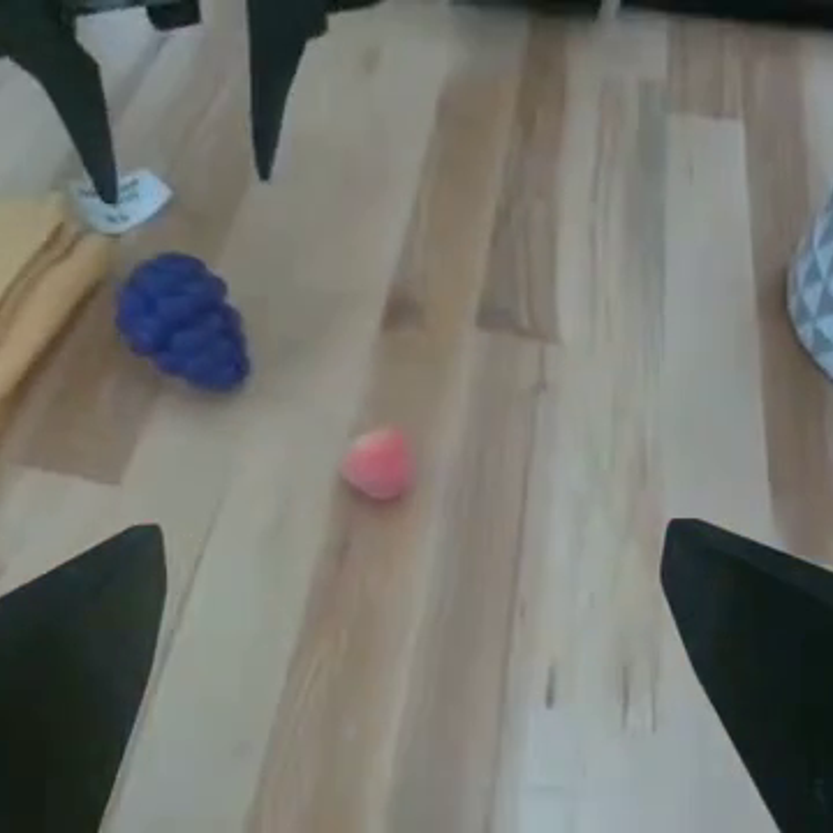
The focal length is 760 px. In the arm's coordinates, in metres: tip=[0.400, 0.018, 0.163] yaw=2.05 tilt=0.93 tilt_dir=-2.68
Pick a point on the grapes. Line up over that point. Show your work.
Grapes: pixel (181, 322)
Going straight down, the gripper lands at: (361, 754)
Gap right in the picture ≈ -0.075 m
Gap up in the picture ≈ 0.156 m
Picture right, in the arm's axes = (cos(yaw), sin(yaw)) = (cos(2.05), sin(2.05)) = (-0.461, 0.887)
Picture up, in the arm's axes = (-sin(yaw), cos(yaw)) = (-0.887, -0.461)
Move = gap right * picture right + gap up * picture up = -0.075 * (-0.461, 0.887) + 0.156 * (-0.887, -0.461) = (-0.104, -0.138) m
Goal = tip + move = (0.400, 0.018) + (-0.104, -0.138) = (0.296, -0.120) m
Distance to move = sqrt((-0.104)^2 + (-0.138)^2) = 0.173 m
Lined up before moving (within 0.02 m)? 0.173 >= 0.02, so no
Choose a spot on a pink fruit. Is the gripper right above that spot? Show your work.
Pink fruit: pixel (378, 463)
Going straight down, the gripper lands at: (361, 754)
Gap right in the picture ≈ 0.006 m
Gap up in the picture ≈ 0.100 m
Picture right, in the arm's axes = (cos(yaw), sin(yaw)) = (cos(2.05), sin(2.05)) = (-0.461, 0.887)
Picture up, in the arm's axes = (-sin(yaw), cos(yaw)) = (-0.887, -0.461)
Move = gap right * picture right + gap up * picture up = 0.006 * (-0.461, 0.887) + 0.100 * (-0.887, -0.461) = (-0.091, -0.041) m
Goal = tip + move = (0.400, 0.018) + (-0.091, -0.041) = (0.309, -0.023) m
Distance to move = sqrt((-0.091)^2 + (-0.041)^2) = 0.100 m
Lined up (within 0.02 m)? 0.100 >= 0.02, so no
